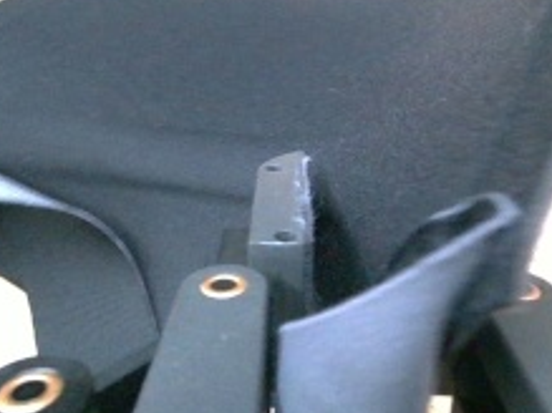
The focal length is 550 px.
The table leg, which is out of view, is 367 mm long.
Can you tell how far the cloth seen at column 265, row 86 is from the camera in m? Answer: Approx. 0.176 m.
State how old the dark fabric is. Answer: The photo can't show how old the dark fabric is.
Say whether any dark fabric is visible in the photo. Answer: Yes, there is
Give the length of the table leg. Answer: 367 mm
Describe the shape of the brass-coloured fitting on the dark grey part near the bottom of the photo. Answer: A round ring
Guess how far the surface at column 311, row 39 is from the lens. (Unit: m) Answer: Approx. 0.179 m.
